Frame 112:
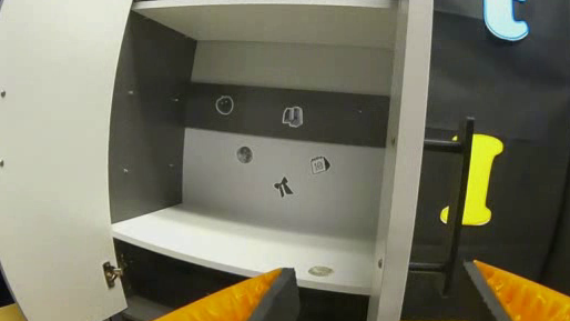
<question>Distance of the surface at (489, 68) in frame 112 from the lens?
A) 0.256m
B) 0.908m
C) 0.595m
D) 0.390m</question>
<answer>B</answer>
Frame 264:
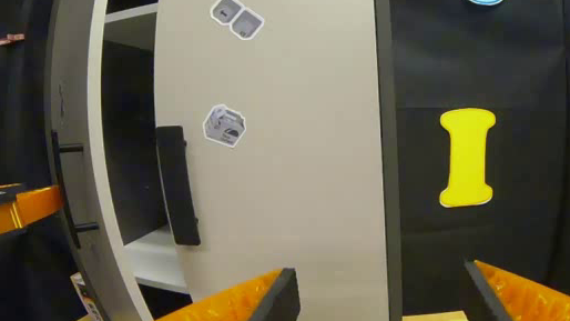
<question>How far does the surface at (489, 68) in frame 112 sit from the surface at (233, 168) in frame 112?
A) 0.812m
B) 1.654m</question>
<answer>A</answer>
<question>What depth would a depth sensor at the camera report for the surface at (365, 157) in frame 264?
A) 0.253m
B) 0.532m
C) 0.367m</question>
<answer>C</answer>
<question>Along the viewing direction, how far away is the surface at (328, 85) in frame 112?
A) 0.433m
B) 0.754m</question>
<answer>B</answer>
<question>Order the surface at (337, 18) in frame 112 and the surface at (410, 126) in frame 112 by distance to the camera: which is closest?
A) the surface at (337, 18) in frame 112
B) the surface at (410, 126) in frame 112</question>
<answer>B</answer>
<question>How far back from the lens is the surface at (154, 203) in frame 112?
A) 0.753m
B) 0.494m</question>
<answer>A</answer>
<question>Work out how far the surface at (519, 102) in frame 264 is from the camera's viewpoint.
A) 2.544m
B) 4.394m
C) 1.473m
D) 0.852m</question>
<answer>D</answer>
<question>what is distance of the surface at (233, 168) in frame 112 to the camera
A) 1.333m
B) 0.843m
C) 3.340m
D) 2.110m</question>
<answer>B</answer>
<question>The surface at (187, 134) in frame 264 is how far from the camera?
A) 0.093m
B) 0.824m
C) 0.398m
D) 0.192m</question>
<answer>C</answer>
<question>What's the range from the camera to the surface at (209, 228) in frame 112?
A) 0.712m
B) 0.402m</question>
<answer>A</answer>
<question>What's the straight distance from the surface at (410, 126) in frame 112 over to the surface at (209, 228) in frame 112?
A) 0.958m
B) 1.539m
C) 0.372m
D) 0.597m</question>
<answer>D</answer>
